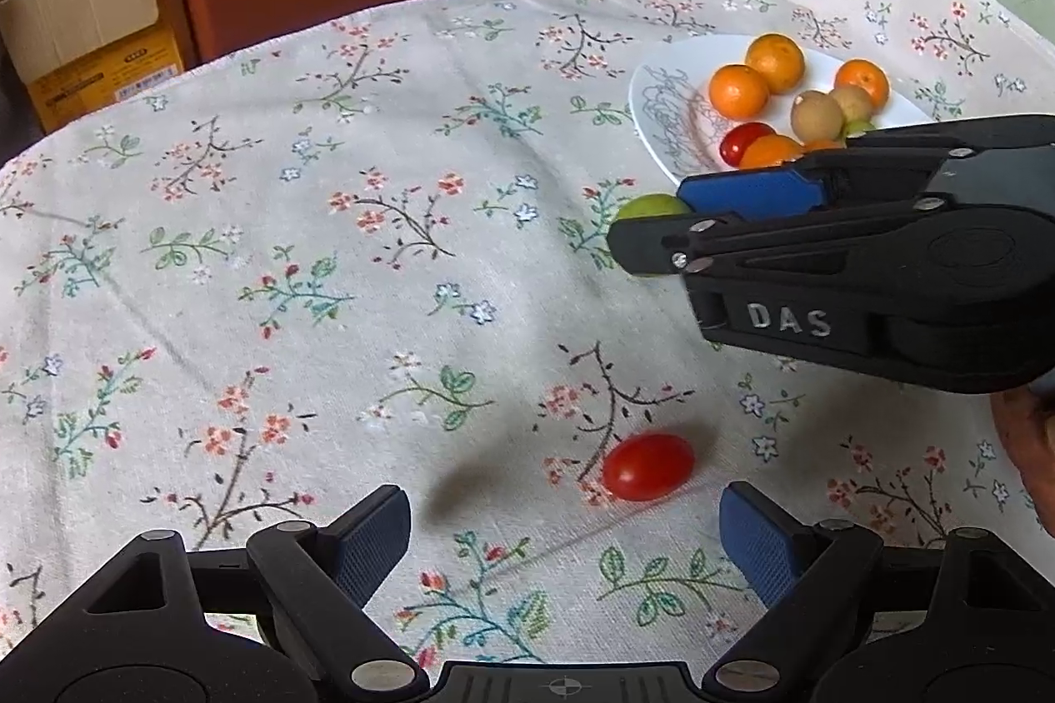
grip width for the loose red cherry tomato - 0.027 m
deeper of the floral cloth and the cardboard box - The cardboard box
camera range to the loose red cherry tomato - 0.169 m
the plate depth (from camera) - 0.267 m
